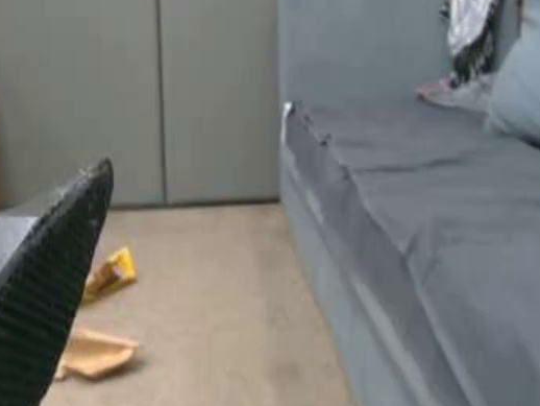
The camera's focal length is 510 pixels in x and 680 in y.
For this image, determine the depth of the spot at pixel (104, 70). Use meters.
It's 1.707 m away.
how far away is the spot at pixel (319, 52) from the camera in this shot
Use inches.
62.2 in from the camera.
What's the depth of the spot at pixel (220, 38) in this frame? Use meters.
About 1.720 m from the camera.
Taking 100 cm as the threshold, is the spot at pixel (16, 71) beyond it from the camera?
yes
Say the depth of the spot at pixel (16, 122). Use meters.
It's 1.717 m away.
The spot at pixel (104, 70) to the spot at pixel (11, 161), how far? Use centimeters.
Roughly 38.8 cm in a straight line.
